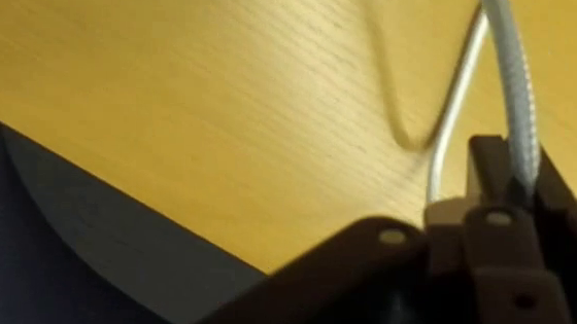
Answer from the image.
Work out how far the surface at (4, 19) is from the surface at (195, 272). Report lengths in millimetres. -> 176 mm
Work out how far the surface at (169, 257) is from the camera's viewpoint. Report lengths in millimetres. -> 423 mm
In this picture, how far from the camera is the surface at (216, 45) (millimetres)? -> 330 mm
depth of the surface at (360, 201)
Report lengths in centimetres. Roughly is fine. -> 39 cm
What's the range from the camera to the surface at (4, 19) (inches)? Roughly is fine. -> 12 in
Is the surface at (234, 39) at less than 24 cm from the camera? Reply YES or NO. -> NO
